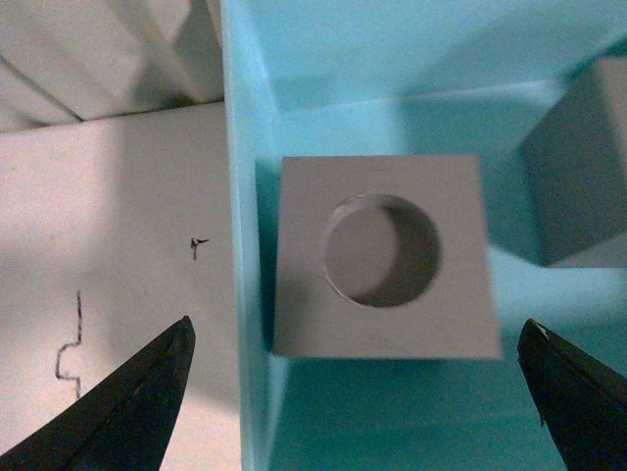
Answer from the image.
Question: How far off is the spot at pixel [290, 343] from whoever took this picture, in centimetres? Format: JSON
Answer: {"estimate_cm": 15.6}

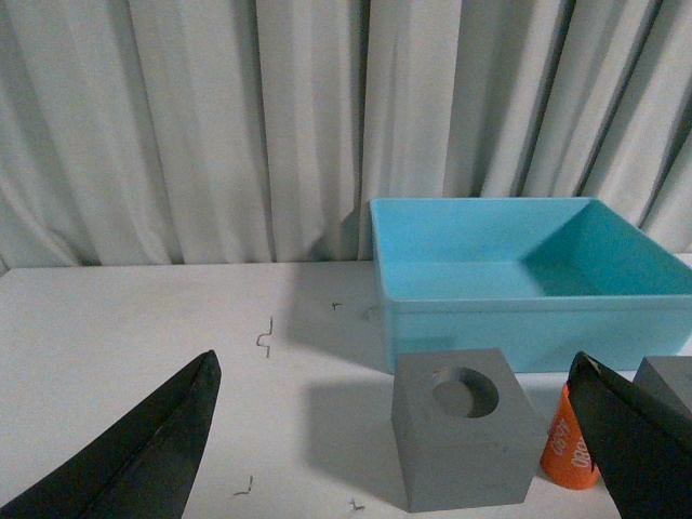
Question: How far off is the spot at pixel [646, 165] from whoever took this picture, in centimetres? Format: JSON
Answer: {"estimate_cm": 58.3}

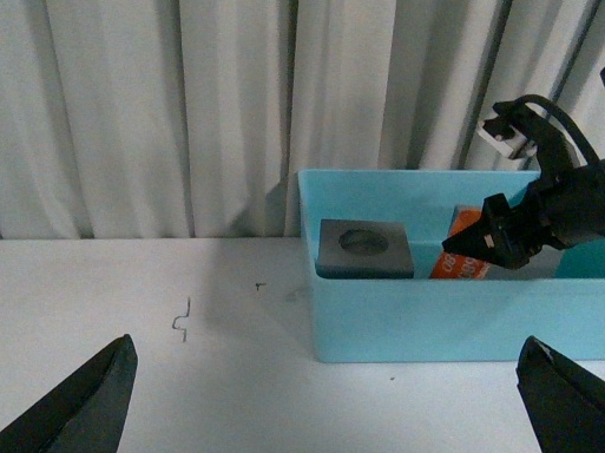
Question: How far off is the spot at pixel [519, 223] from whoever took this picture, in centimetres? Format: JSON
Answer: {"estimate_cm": 36.9}

